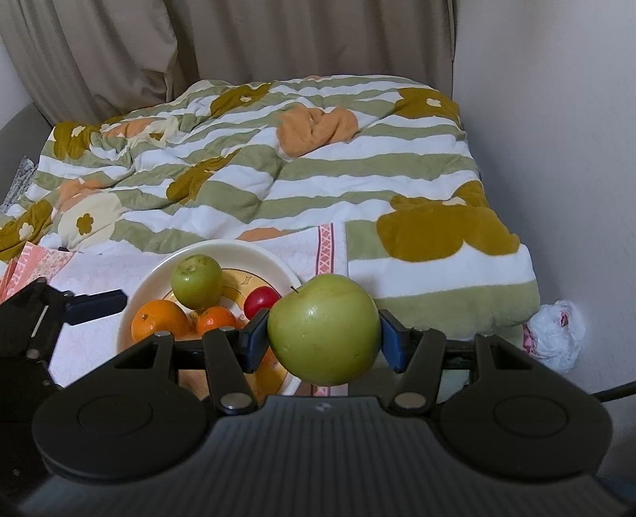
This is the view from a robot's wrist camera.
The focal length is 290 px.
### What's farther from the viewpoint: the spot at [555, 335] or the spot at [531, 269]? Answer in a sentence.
Checking the spot at [555, 335] against the spot at [531, 269], the farther from the camera turns out to be the spot at [555, 335].

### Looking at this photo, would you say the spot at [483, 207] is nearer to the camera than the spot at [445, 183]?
Yes.

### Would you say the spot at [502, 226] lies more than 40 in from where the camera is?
No.

